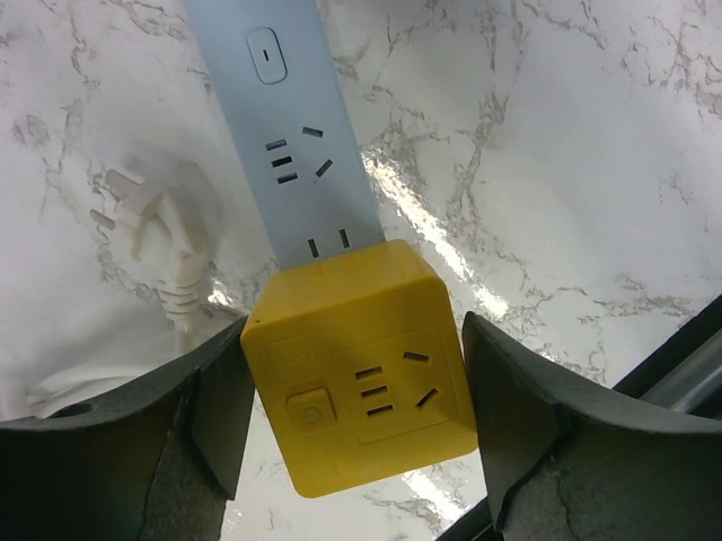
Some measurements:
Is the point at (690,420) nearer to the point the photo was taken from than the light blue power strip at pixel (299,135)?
Yes
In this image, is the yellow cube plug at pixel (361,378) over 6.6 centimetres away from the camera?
Yes
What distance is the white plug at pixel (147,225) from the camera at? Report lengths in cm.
Roughly 16.1 centimetres
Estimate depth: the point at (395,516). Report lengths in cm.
Roughly 24.2 centimetres
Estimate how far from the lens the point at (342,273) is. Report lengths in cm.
Roughly 14.8 centimetres
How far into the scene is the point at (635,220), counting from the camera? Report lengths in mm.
Roughly 222 millimetres
